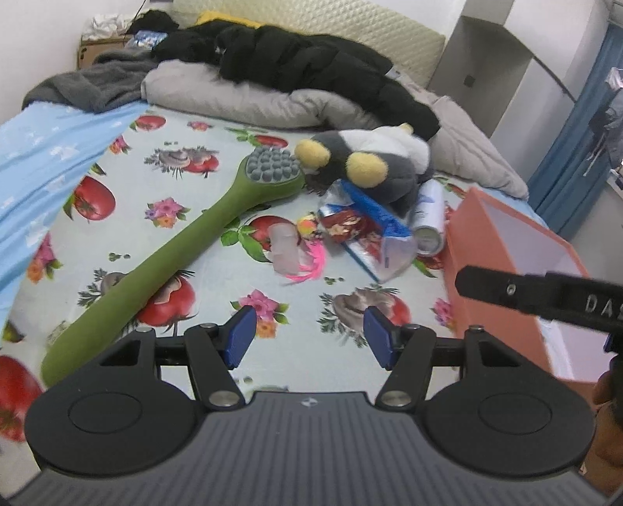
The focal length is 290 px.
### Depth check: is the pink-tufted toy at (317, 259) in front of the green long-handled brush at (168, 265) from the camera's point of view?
no

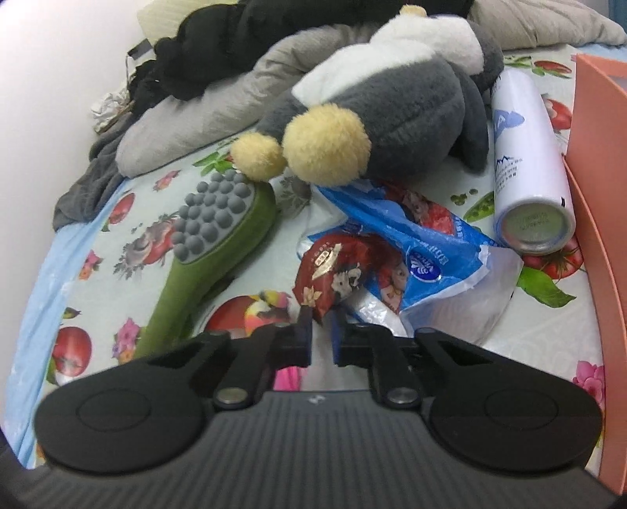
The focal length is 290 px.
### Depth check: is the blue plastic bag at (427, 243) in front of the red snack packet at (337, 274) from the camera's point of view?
yes

